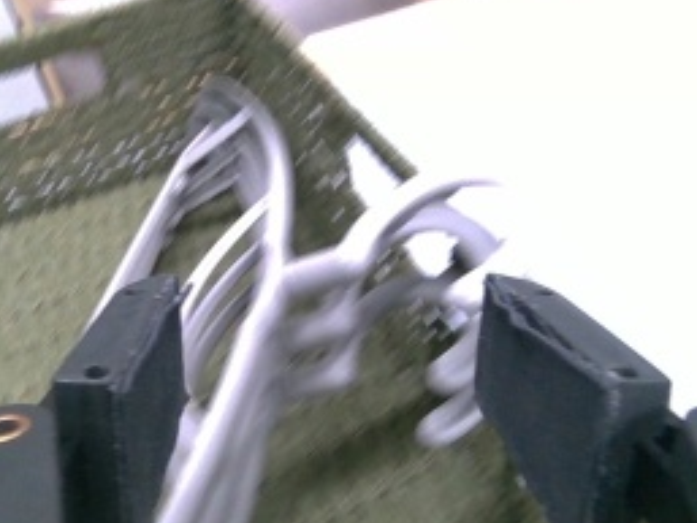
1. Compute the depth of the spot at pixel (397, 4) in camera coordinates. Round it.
Roughly 77 in.
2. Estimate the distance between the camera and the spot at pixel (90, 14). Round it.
Roughly 12 in.
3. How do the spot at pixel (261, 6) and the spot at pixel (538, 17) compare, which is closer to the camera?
The spot at pixel (261, 6).
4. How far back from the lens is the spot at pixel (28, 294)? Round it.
Roughly 12 in.
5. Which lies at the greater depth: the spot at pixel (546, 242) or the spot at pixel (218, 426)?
The spot at pixel (546, 242).
